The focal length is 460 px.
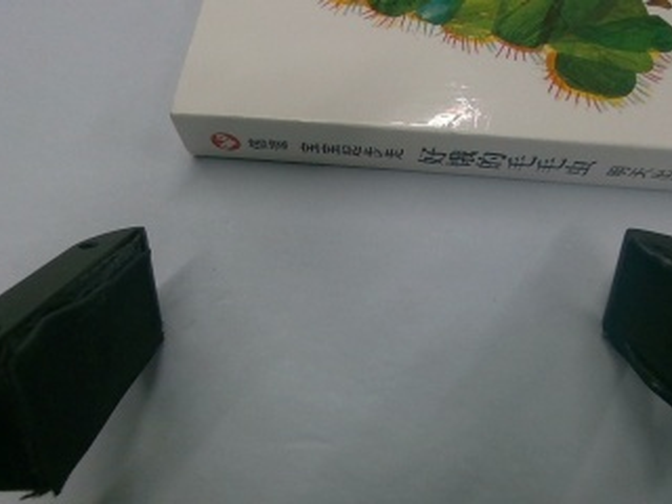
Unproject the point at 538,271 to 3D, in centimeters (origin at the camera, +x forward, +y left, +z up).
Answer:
(10.0, -4.5, -0.4)

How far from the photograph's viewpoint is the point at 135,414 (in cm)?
9.0

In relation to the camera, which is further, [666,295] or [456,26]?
[456,26]

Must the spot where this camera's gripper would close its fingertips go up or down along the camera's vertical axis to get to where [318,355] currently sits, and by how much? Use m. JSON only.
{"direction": "down", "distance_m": 0.019}

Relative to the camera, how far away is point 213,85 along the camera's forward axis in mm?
102

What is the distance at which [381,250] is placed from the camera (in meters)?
0.10

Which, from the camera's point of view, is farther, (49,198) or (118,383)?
(49,198)

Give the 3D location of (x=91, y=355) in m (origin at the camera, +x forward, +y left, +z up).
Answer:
(0.068, 0.036, -0.015)

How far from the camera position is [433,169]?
10.7cm

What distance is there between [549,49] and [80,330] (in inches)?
4.38

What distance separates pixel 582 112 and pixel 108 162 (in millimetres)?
112

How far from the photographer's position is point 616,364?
9.2 cm

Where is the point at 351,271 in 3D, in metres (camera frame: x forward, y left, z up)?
(0.101, -0.004, -0.004)

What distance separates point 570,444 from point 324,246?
0.06 metres

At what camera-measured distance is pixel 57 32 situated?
131 mm

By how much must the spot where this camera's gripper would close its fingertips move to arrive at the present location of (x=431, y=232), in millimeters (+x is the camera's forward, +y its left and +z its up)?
(-7, -8, 7)

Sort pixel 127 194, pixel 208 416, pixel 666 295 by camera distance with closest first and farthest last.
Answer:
pixel 666 295 → pixel 208 416 → pixel 127 194

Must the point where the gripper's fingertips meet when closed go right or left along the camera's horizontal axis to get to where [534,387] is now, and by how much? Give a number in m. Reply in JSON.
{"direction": "right", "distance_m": 0.026}

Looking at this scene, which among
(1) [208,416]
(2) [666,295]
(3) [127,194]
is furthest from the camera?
(3) [127,194]

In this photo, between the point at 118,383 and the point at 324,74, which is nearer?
the point at 118,383

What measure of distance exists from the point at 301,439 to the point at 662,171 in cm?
9.8

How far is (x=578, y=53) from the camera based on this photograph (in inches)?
4.10

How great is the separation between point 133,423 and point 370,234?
0.204 ft

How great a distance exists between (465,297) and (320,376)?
1.39 inches

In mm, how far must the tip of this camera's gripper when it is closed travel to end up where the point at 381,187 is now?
18

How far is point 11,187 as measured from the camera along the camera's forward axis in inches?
4.39

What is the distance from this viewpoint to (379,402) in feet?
0.30
